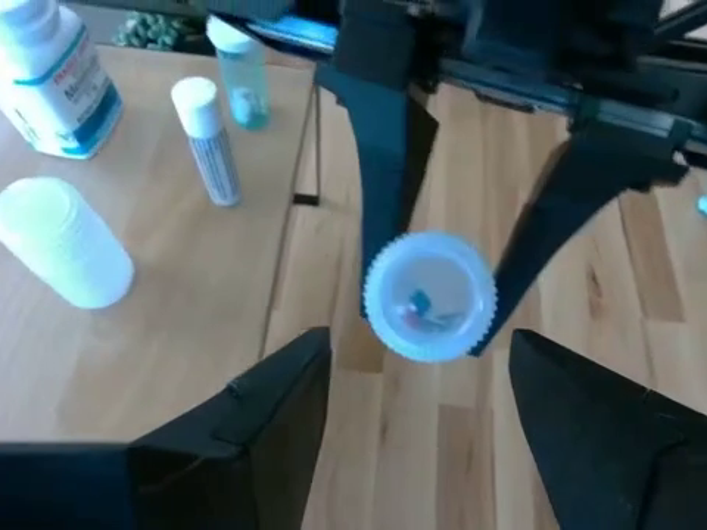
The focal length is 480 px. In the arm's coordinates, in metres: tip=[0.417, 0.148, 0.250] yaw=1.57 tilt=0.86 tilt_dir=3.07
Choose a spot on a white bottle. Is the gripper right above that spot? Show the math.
White bottle: at (31, 56)
Spot straight below the gripper: (373, 477)
Error right in the image ≈ -0.168 m
Error up in the image ≈ 0.153 m
Image right, in the arm's axes = (cos(yaw), sin(yaw)) = (cos(1.57), sin(1.57)) = (0.001, 1.000)
Image up, in the arm's axes = (-sin(yaw), cos(yaw)) = (-1.000, 0.001)
Move = error right · image right + error up · image up = -0.168 · (0.001, 1.000) + 0.153 · (-1.000, 0.001) = (-0.153, -0.168) m
Target = tip + move = (0.417, 0.148) + (-0.153, -0.168) = (0.264, -0.020) m
Distance to move = √((-0.153)² + (-0.168)²) = 0.227 m
Lined up (within 0.02 m)? 0.227 ≥ 0.02, so no
